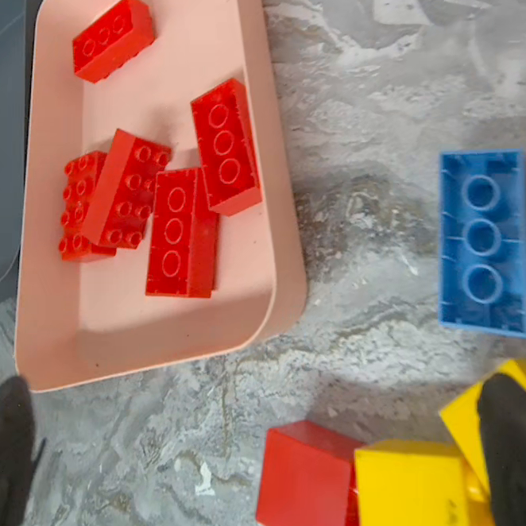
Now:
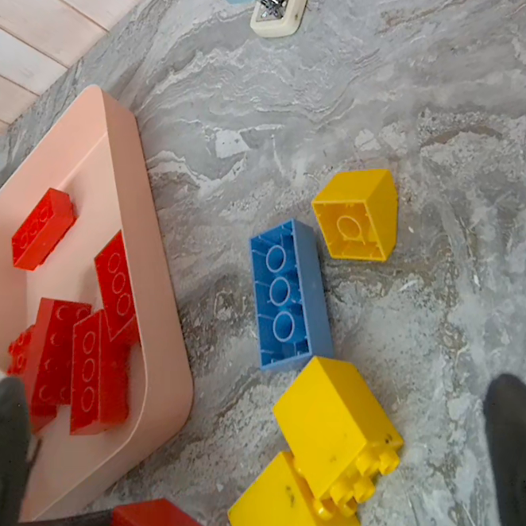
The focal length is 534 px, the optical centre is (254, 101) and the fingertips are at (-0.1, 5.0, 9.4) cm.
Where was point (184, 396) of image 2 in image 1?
[298, 301]
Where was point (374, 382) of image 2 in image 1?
out of view
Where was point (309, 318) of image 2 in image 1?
out of view
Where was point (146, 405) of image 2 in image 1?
[270, 315]
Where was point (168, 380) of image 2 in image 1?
[290, 287]
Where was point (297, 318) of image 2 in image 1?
[508, 280]
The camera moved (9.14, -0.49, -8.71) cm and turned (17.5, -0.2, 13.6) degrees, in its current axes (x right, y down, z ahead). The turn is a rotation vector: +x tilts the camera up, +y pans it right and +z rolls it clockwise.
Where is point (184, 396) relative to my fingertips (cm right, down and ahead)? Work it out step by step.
In image 1: (298, 301)
Lens distortion: small
With the camera's turn undone = (298, 301) rotated by (-17.5, 0.2, -13.6) degrees = (384, 496)
Shift in x = 384 - 184 = 200 px
Pixels from centre = 384 - 254 = 130 px
Depth = (focal length * move right - pixels from centre * move ahead) / shift = (534 * 9.14 - 130 * (-8.71)) / 200 = (4880.76 - (-1132.3)) / 200 = 6013.06 / 200 = 30.1 cm
Right of the camera ≈ -3.9 cm
Down from the camera ≈ 15.7 cm
From the fingertips = (right, down, depth) - fingertips = (-3.9, 15.7, 30.1) - (-0.1, 5.0, 9.4) = (-3.8, 10.7, 20.7) cm
Between the fingers? no
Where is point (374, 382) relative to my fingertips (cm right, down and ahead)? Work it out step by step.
In image 1: out of view, so can't triangulate
Depth by eye ≈ 24.4 cm
Right of the camera ≈ 5.5 cm
Down from the camera ≈ 12.1 cm
From the fingertips = (right, down, depth) - fingertips = (5.5, 12.1, 24.4) - (-0.1, 5.0, 9.4) = (5.6, 7.1, 15.0) cm
Between the fingers? no
